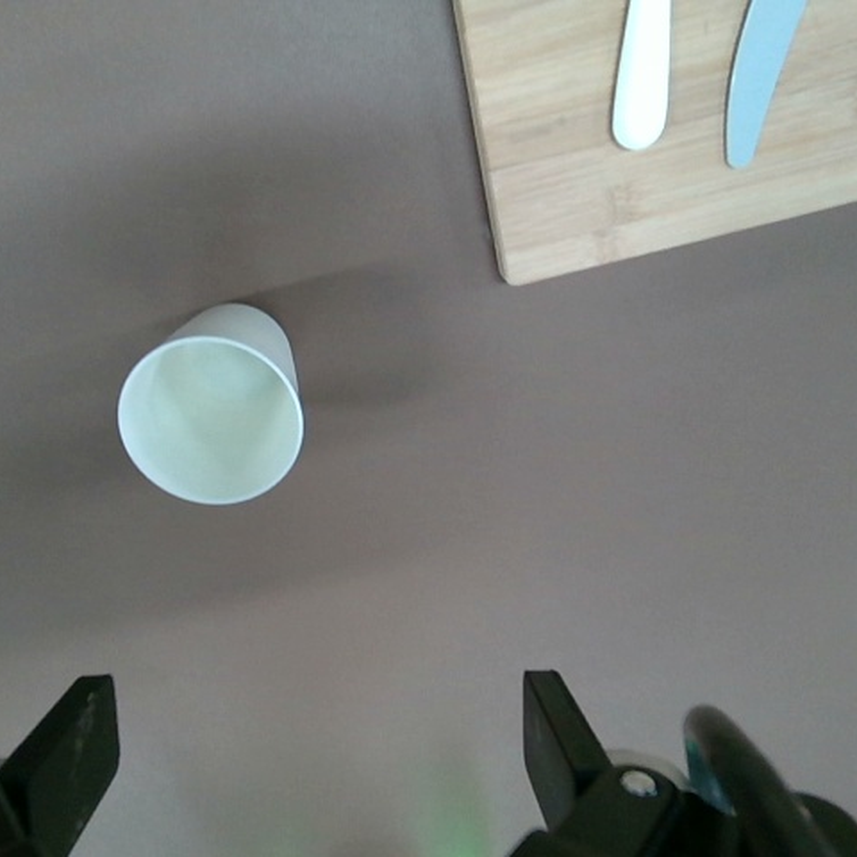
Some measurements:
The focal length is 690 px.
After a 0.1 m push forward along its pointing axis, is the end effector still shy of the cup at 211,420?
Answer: yes
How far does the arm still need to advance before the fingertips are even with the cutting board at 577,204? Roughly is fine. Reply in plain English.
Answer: The forward offset of the cutting board at 577,204 from the gripper's fingertips along the tool axis is 7 in.
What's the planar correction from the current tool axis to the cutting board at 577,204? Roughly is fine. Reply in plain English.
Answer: The alignment correction needed for the cutting board at 577,204 in the gripper frame is 4 in to the right and 6 in up.
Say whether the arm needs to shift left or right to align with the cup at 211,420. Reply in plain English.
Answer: In the photo, the cup at 211,420 is found to the left of the gripper.
